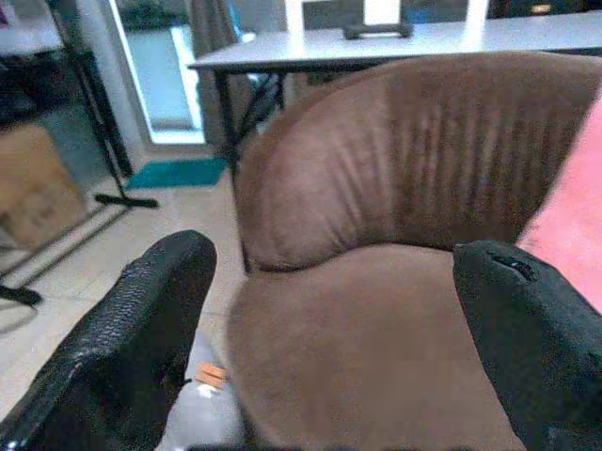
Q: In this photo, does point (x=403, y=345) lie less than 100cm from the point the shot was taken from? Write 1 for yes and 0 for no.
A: 1
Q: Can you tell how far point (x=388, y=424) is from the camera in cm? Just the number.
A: 46.1
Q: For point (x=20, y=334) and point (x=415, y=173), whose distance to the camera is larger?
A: point (x=20, y=334)
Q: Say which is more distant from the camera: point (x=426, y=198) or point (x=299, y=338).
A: point (x=426, y=198)
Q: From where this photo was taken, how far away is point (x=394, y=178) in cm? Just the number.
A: 74.9
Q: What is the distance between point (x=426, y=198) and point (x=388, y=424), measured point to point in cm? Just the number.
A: 43.0
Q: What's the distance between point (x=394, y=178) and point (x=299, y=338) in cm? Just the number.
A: 36.3
